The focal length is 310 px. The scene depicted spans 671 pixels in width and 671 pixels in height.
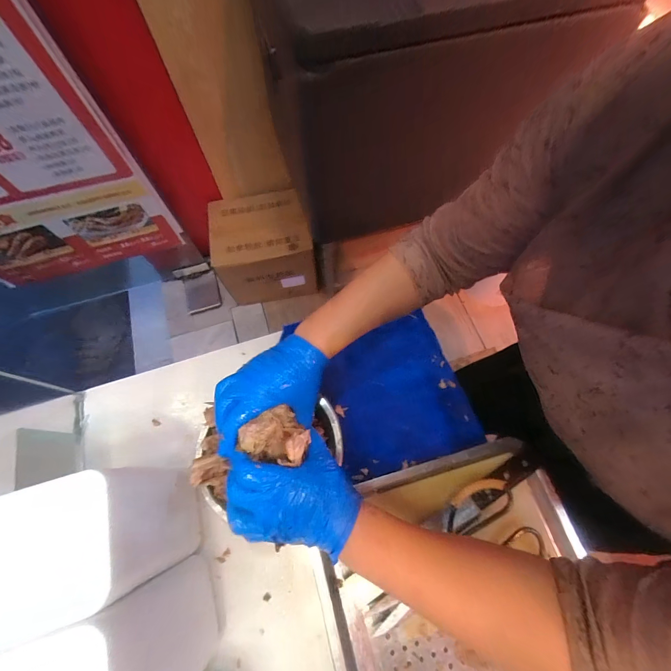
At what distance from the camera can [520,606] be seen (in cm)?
23.4

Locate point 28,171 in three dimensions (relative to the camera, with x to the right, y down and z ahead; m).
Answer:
(-0.891, -0.476, 0.905)

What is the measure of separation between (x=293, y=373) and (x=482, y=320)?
3.892 ft

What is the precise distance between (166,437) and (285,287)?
0.903 m

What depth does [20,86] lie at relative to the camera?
0.738 metres

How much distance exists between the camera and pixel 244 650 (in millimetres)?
404

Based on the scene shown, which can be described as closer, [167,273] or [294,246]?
[294,246]

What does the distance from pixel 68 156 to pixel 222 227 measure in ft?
1.510

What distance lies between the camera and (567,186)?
8.40 inches

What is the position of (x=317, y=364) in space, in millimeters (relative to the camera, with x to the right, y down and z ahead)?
(-21, 34, 360)

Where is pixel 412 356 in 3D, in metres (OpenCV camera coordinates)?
(0.135, 0.037, 0.547)

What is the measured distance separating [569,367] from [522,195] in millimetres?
147

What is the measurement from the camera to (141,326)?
1.697m

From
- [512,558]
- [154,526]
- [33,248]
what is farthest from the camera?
[33,248]

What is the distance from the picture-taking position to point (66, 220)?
1.064 meters

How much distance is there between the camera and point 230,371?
21.35 inches

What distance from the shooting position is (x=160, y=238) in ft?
4.084

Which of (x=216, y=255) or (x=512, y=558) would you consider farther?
(x=216, y=255)

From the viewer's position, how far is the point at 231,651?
0.404 metres

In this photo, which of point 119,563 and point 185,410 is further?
point 185,410

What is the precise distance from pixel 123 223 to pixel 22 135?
34.4 centimetres

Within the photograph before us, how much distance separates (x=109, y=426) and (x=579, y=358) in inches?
24.77

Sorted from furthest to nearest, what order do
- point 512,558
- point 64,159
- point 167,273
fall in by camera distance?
point 167,273 → point 64,159 → point 512,558
